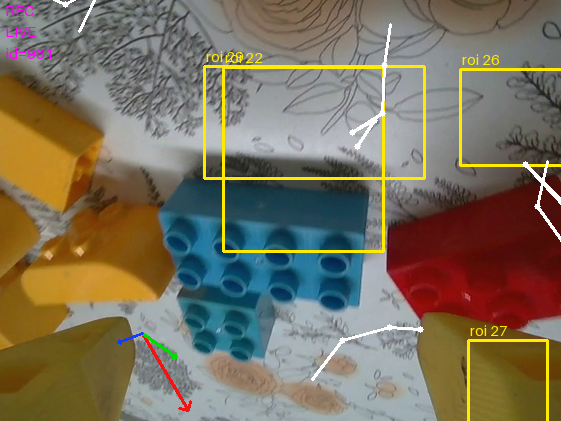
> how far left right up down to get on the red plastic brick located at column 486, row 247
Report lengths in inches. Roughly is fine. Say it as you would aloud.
Right: two inches, up: one inch.
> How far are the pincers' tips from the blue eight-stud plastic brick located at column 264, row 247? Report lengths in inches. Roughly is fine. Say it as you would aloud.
One inch.
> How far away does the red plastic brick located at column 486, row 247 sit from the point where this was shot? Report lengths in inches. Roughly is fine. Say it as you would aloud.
Four inches.
